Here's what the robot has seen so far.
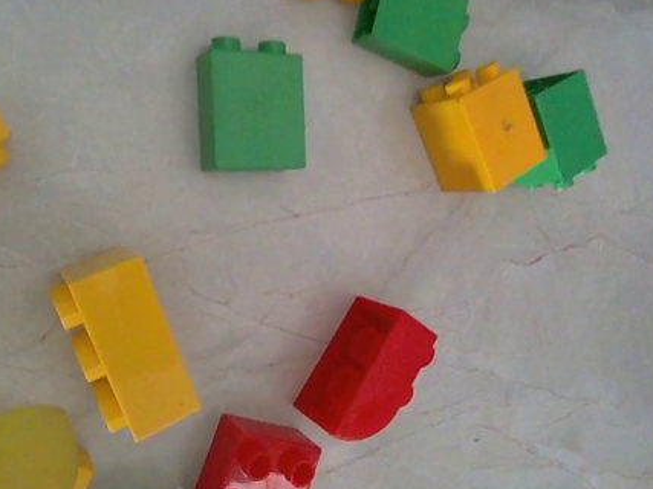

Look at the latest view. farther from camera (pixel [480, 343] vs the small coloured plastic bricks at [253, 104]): Pixel [480, 343].
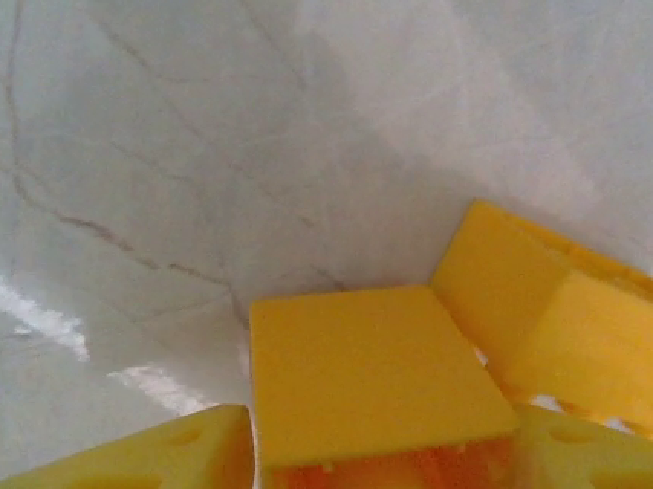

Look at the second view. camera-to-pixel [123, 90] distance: 8.9 cm.
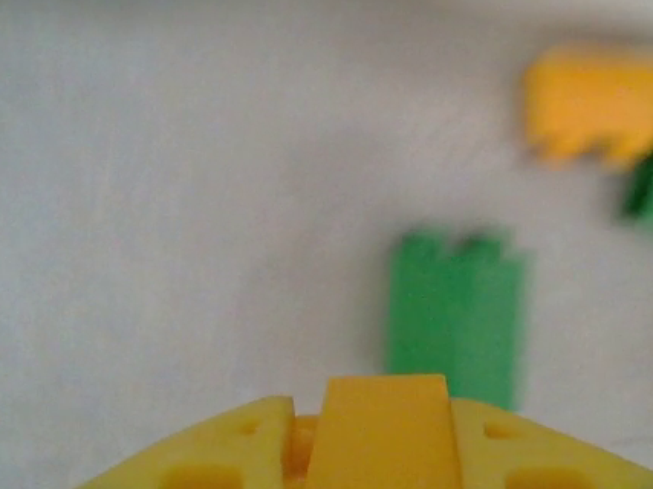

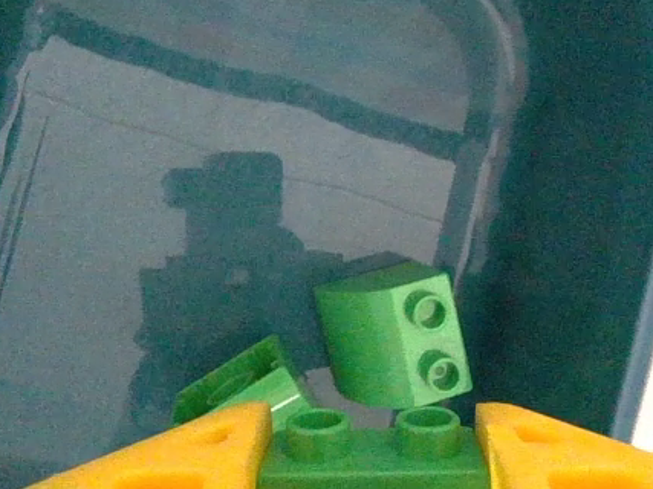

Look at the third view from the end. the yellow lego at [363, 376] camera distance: 8.4 cm.
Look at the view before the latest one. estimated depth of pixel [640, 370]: 15.4 cm.
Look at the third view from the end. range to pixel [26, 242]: 9.6 cm.
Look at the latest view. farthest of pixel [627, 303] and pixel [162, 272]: Pixel [162, 272].
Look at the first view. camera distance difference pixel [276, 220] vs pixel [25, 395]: 3.1 cm.
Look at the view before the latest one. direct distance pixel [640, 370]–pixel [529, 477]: 10.6 cm.
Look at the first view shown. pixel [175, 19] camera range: 19.3 cm.
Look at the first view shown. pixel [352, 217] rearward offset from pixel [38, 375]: 4.4 cm.
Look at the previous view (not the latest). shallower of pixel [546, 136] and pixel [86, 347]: Pixel [546, 136].
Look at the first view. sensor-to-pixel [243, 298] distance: 21.2 cm.
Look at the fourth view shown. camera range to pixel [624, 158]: 13.3 cm.
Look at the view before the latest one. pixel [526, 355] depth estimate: 15.5 cm.
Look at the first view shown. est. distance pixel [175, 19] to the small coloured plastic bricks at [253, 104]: 3.8 cm.
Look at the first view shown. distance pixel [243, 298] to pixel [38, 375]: 6.6 cm.
